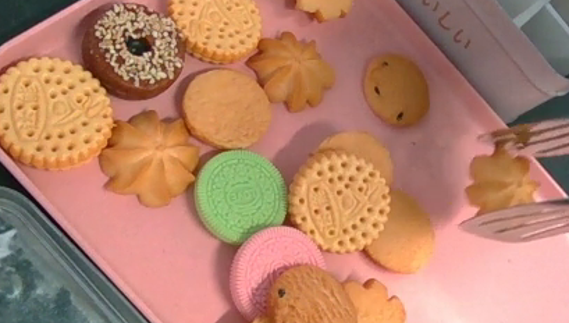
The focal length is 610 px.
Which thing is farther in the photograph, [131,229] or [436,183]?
[436,183]

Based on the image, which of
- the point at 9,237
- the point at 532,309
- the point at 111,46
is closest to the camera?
the point at 9,237

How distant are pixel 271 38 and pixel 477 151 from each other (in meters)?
0.135

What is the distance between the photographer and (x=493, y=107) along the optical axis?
0.349 m

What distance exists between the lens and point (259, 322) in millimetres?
247

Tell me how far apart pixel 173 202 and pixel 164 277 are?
3.3 centimetres

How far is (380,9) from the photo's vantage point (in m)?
0.345

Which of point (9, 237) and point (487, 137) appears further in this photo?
point (487, 137)

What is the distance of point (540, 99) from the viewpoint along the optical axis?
0.329 m

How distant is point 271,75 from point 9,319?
156 mm

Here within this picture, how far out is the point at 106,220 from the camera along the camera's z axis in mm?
251

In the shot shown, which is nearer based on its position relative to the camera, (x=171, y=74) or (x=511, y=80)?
(x=171, y=74)

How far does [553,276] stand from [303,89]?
0.586 ft

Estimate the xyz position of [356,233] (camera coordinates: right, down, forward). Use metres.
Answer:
(0.033, 0.033, 0.277)

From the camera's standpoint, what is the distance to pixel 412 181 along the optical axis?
321 millimetres

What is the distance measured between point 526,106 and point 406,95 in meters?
0.070

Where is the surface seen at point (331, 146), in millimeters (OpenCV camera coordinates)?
(22, -7, 282)

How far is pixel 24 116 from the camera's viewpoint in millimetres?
240

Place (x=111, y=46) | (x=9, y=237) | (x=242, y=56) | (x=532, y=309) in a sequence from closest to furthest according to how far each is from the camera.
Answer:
1. (x=9, y=237)
2. (x=111, y=46)
3. (x=242, y=56)
4. (x=532, y=309)

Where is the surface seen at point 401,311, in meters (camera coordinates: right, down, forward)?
(0.053, 0.068, 0.276)

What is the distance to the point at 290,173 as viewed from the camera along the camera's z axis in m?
0.294

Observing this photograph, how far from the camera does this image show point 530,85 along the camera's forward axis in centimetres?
32.4

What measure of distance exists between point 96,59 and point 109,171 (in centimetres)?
4.8
